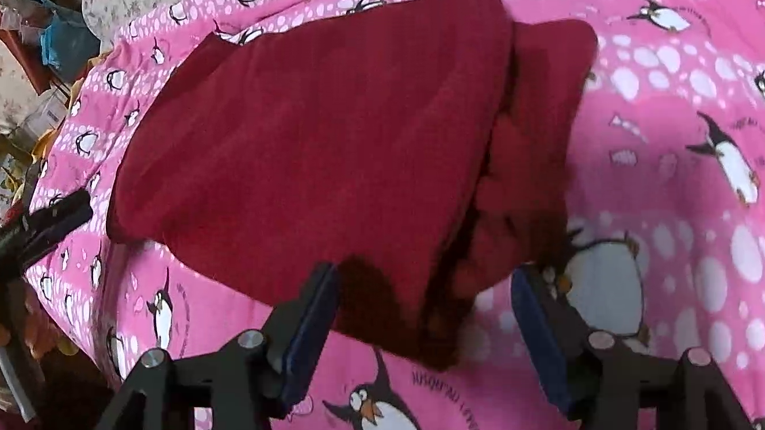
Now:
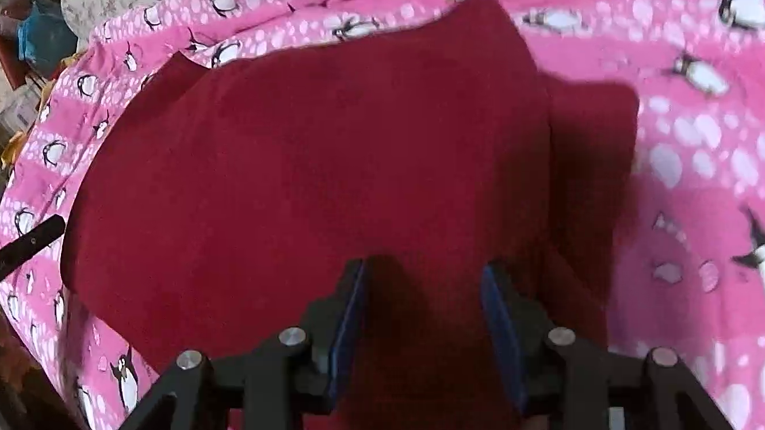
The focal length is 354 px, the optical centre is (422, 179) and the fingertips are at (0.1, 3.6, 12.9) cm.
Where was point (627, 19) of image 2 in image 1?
out of view
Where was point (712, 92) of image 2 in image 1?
[674, 29]
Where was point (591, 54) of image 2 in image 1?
[564, 8]
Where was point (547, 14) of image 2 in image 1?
out of view
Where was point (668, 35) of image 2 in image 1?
out of view
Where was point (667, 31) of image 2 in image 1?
out of view
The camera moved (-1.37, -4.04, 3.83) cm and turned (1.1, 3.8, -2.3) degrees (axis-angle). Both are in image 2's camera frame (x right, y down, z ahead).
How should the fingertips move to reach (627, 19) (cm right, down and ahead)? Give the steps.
Same point in image 1: out of view, so can't triangulate
Depth by eye ≈ 23.4 cm
Right of the camera ≈ 16.9 cm
Down from the camera ≈ -13.3 cm
Offset = (right, down, depth) - fingertips = (16.9, -13.3, 23.4) - (0.1, 3.6, 12.9) = (16.8, -16.9, 10.5) cm
Between the fingers? no
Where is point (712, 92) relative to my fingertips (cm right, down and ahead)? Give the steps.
Same point in image 1: (674, 29)
Lens distortion: too large to triangulate
Depth by eye ≈ 16.3 cm
Right of the camera ≈ 18.5 cm
Down from the camera ≈ -5.5 cm
Offset = (right, down, depth) - fingertips = (18.5, -5.5, 16.3) - (0.1, 3.6, 12.9) = (18.4, -9.1, 3.4) cm
Between the fingers? no
